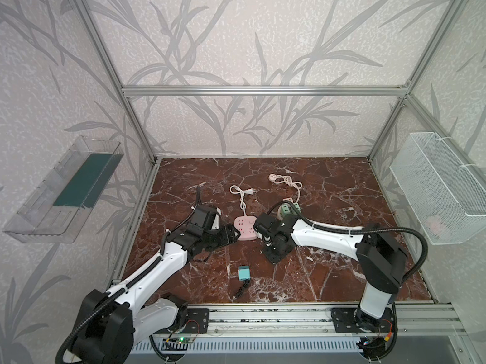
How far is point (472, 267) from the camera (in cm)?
71.5
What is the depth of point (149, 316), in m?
0.538
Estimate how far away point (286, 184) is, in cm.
110.2
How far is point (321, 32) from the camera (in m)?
0.827
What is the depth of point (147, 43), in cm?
84.2
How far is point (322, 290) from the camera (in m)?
0.817
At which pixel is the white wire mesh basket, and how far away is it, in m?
(455, 213), 0.626 m
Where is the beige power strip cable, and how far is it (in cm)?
(276, 178), 112.6 cm
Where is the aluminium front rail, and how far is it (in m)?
(417, 320), 0.769 m
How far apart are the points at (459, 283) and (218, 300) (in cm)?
80.6
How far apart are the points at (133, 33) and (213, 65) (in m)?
0.291
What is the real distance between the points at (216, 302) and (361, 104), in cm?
102.4
